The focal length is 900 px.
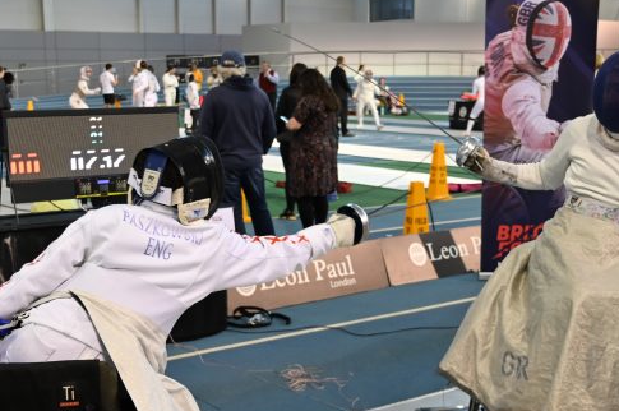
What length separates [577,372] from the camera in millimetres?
3250

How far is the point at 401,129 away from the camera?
2050 cm

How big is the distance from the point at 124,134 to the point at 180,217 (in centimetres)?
294

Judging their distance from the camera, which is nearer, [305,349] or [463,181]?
[305,349]

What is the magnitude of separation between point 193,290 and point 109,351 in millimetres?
411

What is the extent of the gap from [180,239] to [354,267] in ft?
14.0

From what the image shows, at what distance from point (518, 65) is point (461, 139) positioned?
2.96 m

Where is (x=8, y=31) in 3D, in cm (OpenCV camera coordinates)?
(-1011, -581, 3068)

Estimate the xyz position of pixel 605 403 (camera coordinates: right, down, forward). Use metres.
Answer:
(1.09, 0.73, 3.26)

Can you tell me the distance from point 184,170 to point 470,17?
32.3 meters

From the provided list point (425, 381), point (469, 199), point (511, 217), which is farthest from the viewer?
point (469, 199)

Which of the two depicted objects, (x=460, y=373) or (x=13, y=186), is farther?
(x=13, y=186)

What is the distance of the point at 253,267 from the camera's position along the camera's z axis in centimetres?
281

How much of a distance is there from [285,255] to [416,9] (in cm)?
3438

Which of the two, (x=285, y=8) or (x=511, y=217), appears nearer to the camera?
(x=511, y=217)

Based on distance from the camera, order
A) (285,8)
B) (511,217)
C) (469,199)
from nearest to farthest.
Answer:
(511,217), (469,199), (285,8)

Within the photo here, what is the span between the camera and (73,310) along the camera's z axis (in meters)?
2.48

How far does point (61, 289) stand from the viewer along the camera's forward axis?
258cm

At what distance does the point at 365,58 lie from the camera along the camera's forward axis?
32009 millimetres

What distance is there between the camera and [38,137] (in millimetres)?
5305

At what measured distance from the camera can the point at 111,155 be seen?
5.53 meters

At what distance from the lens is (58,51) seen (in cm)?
3140

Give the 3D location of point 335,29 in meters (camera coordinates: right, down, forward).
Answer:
(0.91, -6.21, 32.45)
